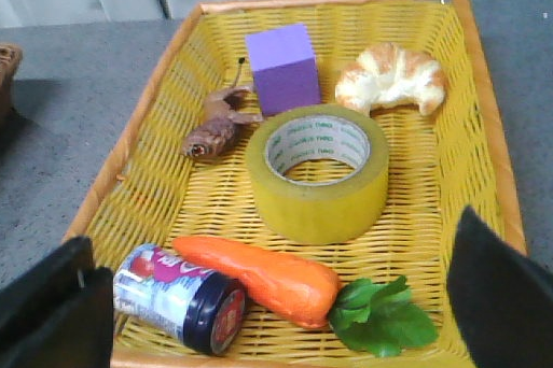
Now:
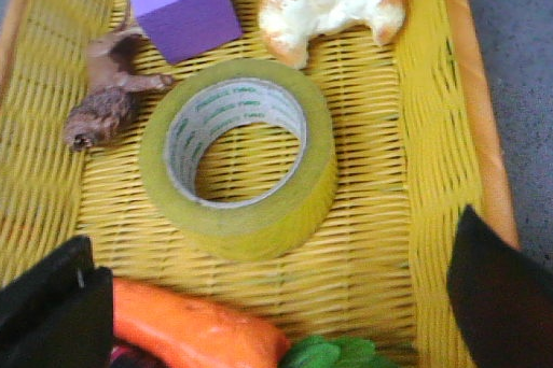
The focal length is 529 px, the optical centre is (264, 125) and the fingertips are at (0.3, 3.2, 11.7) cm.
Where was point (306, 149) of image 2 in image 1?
[369, 157]
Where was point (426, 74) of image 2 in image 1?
[458, 128]
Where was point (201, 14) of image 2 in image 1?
[295, 79]
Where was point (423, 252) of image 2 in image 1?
[450, 247]
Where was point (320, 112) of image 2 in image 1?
[380, 139]
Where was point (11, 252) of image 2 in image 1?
[136, 211]
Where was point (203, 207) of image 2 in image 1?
[291, 183]
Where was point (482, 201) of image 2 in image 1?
[496, 196]
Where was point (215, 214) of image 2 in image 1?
[300, 188]
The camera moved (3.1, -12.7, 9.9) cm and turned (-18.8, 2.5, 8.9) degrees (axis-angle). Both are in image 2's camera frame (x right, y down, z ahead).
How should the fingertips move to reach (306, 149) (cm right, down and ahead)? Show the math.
In image 1: (369, 157)
Lens distortion: small
Without the rotation = (369, 157) rotated by (18.8, -2.5, -8.9) degrees = (339, -35)
Disparity in y = -35 - 149 = -184 px
Pixels from centre = -35 - 125 = -160 px
Depth = (focal length * move down - pixels from centre * move ahead) / disparity = (529 * (-12.7) - (-160) * 9.9) / (-184) = (-6718.3 - (-1584)) / (-184) = -5134.3 / (-184) = 27.9 cm
Right of the camera = (x - centre x) * depth / focal length = (306 - 264) * 27.9 / 529 = 2.2 cm
Down from the camera = (y - centre y) * depth / focal length = (149 - 125) * 27.9 / 529 = 1.3 cm
Offset = (right, down, depth) - fingertips = (2.2, 1.3, 27.9) - (0.3, 3.2, 11.7) = (1.9, -1.9, 16.2) cm
Would closing now pinch that exact spot? no
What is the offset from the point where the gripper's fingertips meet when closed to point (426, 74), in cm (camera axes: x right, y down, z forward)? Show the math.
In image 1: (458, 128)
Lens distortion: small
Without the rotation = (458, 128) rotated by (18.8, -2.5, -8.9) degrees = (428, -80)
Disparity in y = -80 - 74 = -154 px
Pixels from centre = -80 - 125 = -205 px
Depth = (focal length * move down - pixels from centre * move ahead) / disparity = (529 * (-12.7) - (-205) * 9.9) / (-154) = (-6718.3 - (-2029.5)) / (-154) = -4688.8 / (-154) = 30.4 cm
Right of the camera = (x - centre x) * depth / focal length = (426 - 264) * 30.4 / 529 = 9.3 cm
Down from the camera = (y - centre y) * depth / focal length = (74 - 125) * 30.4 / 529 = -2.9 cm
Offset = (right, down, depth) - fingertips = (9.3, -2.9, 30.4) - (0.3, 3.2, 11.7) = (9.0, -6.1, 18.7) cm
Would closing now pinch that exact spot? no
